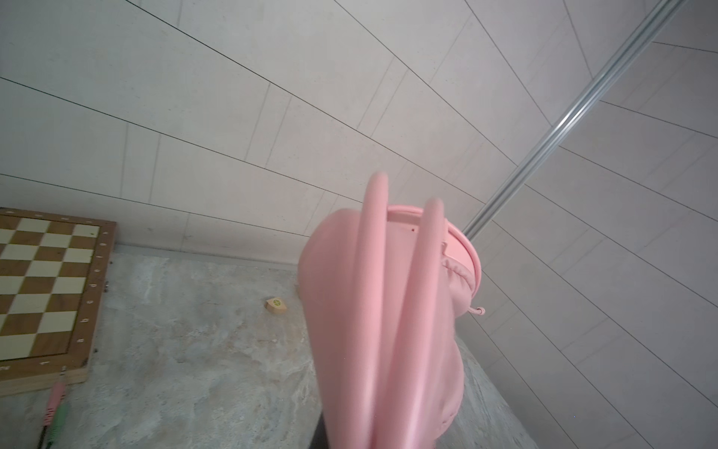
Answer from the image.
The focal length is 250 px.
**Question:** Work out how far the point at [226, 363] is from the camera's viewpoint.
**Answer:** about 37.6 cm

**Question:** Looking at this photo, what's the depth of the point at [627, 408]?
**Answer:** about 54.3 cm

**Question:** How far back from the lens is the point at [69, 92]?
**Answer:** about 31.4 cm

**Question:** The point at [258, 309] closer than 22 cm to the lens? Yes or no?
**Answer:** no

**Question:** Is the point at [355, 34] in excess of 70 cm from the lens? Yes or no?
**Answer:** no

